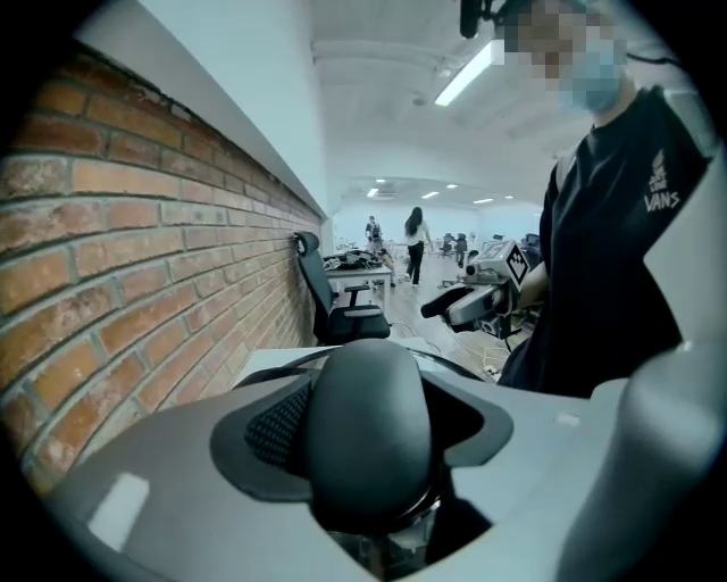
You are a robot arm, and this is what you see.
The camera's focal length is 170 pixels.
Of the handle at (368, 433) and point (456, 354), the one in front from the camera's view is the handle at (368, 433).
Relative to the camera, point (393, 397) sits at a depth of 8.4 centimeters.
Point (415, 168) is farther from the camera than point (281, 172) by 177.0 centimeters.
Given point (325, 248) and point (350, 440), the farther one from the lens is point (325, 248).
